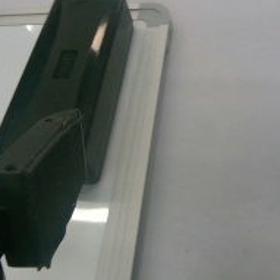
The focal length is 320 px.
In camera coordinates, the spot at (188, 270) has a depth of 15.5 cm.
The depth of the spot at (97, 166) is 17.7 cm.
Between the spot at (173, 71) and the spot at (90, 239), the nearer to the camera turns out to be the spot at (90, 239).
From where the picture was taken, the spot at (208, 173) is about 17.7 cm away.
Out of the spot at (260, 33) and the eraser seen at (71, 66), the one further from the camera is the spot at (260, 33).
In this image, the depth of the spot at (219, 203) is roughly 16.7 cm.
